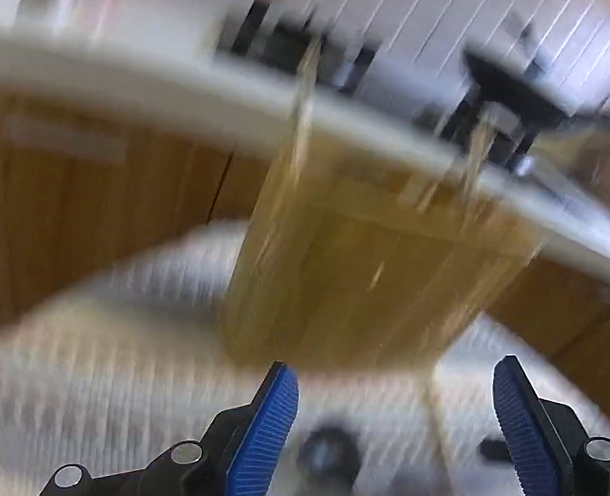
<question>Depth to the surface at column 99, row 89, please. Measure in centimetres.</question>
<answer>32.9</answer>
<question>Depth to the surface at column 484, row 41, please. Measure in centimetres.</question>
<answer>91.8</answer>
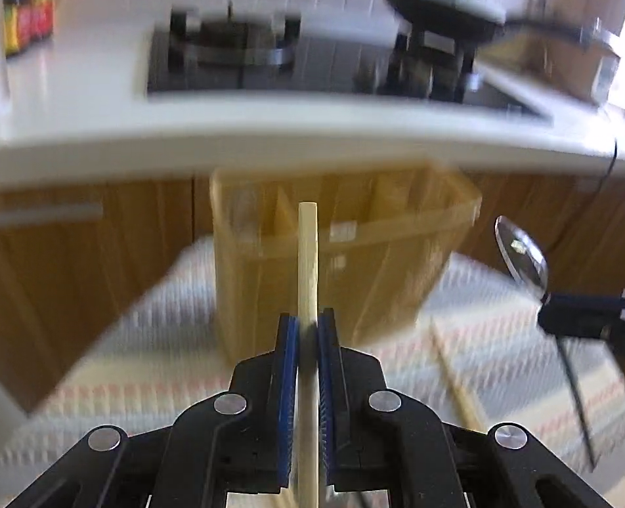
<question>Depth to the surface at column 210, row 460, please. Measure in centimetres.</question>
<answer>6.4</answer>
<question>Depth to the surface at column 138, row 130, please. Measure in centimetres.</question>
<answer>34.3</answer>
